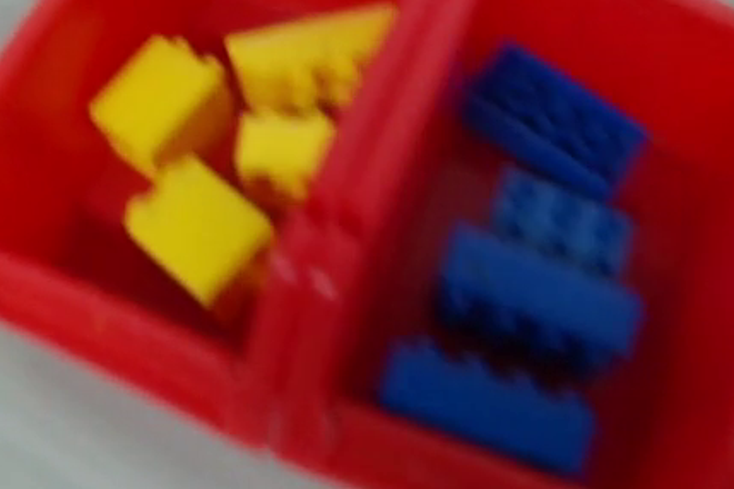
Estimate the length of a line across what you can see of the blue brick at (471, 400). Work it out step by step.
Actual span: about 6.3 cm
Edge pixels: (386, 369), (589, 443)
Apparent span = sqrt((589 - 386)^2 + (443 - 369)^2) = 216 px
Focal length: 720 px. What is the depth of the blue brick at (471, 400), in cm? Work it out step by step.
Distance from the camera = focal length * actual span / apparent span = 720 * 6.3 / 216 = 21.0 cm
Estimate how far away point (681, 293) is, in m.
0.231
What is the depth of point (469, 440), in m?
0.198
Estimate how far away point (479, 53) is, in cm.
24.7
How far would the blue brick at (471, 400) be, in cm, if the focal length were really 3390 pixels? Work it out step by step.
Distance from the camera = focal length * actual span / apparent span = 3390 * 6.3 / 216 = 98.9 cm
